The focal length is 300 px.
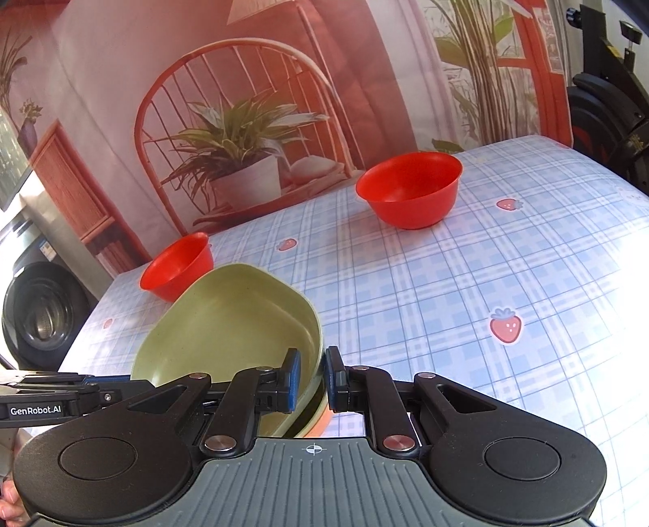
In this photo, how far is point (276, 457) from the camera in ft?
0.175

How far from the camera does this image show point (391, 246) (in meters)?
0.301

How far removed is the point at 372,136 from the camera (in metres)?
0.514

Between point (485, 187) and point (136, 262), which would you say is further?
point (136, 262)

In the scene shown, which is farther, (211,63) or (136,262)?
(136,262)

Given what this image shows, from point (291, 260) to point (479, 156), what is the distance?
31.9 cm

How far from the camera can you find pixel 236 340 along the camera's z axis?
0.654 feet

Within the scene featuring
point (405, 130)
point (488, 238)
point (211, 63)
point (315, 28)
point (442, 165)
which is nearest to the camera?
point (488, 238)

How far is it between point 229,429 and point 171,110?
588 mm

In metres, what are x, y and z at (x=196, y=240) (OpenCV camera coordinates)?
(-0.167, -0.061, 0.416)

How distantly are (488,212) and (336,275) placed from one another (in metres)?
0.178

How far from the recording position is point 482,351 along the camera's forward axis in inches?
7.15

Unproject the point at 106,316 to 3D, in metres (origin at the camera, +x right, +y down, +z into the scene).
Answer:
(-0.391, 0.064, 0.480)

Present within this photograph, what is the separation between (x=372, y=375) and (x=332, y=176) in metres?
0.531

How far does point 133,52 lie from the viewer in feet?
1.207

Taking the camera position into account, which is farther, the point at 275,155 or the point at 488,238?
the point at 275,155

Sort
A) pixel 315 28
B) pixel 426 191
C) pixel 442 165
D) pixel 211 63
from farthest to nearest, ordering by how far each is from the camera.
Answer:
1. pixel 211 63
2. pixel 315 28
3. pixel 426 191
4. pixel 442 165

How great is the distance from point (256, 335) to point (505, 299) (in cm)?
18.7

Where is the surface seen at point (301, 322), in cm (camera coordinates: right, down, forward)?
(-0.6, 2.3, 17.7)

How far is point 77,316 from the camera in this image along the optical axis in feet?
3.686

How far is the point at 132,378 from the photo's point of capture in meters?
0.176

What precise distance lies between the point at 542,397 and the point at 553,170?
1.009ft

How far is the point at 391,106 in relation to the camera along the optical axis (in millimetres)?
468
